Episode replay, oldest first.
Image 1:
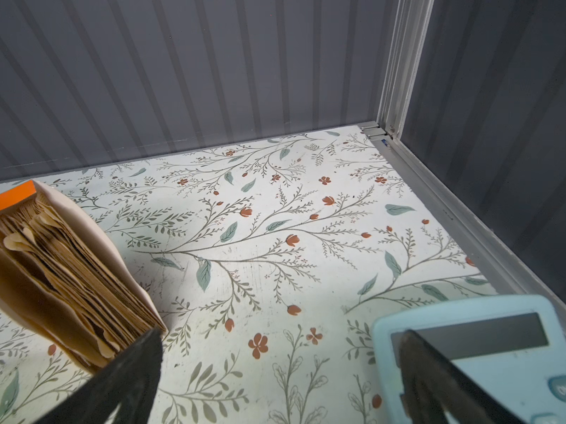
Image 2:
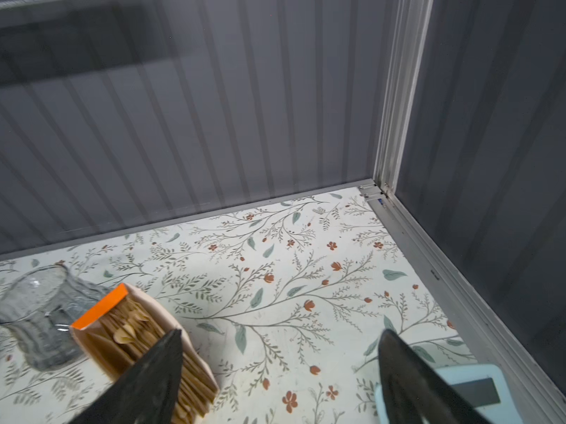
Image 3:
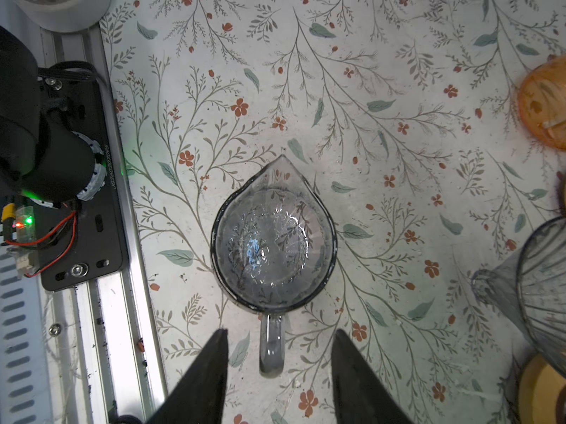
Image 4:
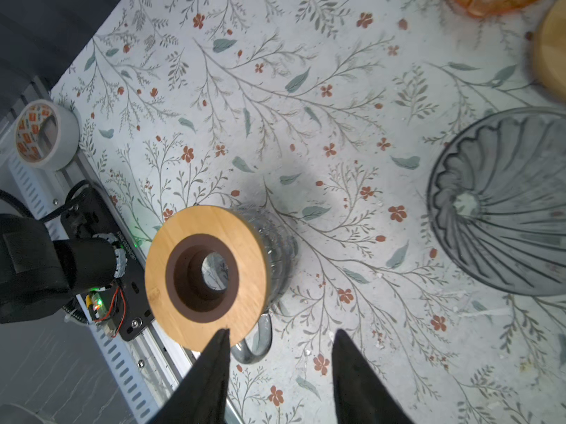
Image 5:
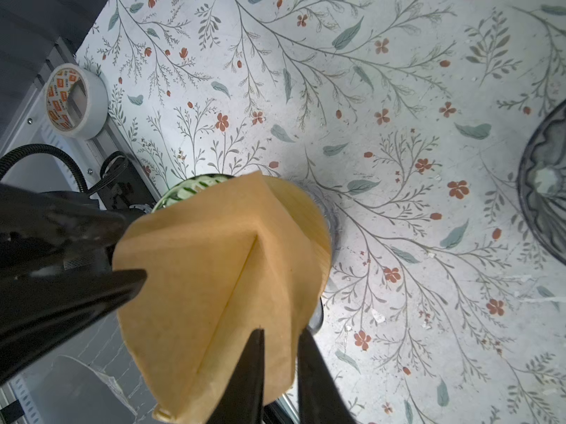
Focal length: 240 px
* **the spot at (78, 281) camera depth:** 6 centimetres
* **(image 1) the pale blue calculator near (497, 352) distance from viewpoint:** 15 centimetres
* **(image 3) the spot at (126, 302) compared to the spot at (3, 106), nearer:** the spot at (3, 106)
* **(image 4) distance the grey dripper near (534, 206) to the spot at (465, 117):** 10 centimetres
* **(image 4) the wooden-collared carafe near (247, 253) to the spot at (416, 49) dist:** 26 centimetres
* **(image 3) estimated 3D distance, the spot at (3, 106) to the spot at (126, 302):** 16 centimetres
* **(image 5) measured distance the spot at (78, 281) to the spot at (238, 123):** 24 centimetres
